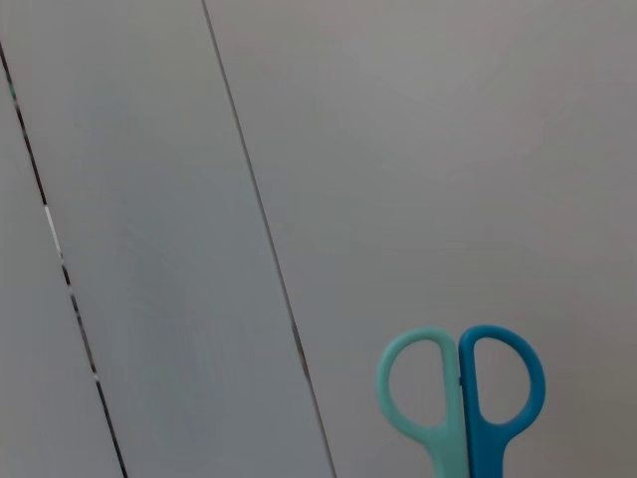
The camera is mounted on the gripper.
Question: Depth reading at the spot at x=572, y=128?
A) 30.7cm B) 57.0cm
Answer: A)

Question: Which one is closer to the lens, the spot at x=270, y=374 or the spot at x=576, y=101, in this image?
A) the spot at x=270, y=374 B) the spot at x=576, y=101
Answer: B)

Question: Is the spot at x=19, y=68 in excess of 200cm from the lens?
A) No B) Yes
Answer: A)

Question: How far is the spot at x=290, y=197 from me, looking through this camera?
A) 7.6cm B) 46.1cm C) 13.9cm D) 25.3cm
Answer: B)

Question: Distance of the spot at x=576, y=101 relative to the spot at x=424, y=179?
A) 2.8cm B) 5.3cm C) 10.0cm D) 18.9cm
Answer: C)

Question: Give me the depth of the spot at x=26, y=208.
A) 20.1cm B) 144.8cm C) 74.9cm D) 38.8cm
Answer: C)

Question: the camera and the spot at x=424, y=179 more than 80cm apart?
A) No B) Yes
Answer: A)

